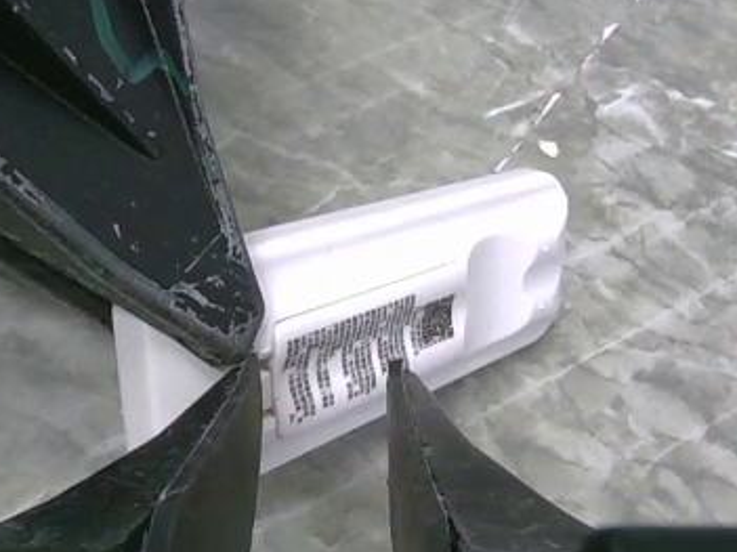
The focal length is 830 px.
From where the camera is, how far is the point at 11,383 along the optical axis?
20.7 cm

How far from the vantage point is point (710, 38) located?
0.991 feet

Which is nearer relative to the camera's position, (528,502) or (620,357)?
(528,502)

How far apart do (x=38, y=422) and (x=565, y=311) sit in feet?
0.499

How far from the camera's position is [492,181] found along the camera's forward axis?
209 millimetres

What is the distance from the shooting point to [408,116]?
26.0 cm

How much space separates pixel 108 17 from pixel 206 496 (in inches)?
3.17

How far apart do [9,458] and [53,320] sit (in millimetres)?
37

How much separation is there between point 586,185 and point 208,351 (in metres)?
0.167

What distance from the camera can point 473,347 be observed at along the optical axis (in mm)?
197

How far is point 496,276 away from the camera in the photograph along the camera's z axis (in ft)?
0.655

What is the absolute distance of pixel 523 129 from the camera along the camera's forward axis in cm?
26.9

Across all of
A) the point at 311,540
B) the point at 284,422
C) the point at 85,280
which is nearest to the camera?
the point at 85,280

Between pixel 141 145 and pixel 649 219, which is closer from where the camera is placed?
pixel 141 145

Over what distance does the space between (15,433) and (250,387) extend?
9.7 cm

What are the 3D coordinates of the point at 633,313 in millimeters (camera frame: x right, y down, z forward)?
(82, 12, 256)

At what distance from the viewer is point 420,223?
0.183 meters

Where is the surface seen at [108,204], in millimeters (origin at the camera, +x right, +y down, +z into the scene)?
(-41, -11, 129)

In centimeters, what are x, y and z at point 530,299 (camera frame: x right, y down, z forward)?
(4.1, 0.6, 21.2)

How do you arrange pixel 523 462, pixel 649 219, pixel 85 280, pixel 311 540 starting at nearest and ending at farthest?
pixel 85 280 < pixel 311 540 < pixel 523 462 < pixel 649 219

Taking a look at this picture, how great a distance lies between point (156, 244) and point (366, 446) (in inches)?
4.27

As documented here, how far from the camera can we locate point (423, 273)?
179mm

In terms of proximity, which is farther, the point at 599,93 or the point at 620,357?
the point at 599,93
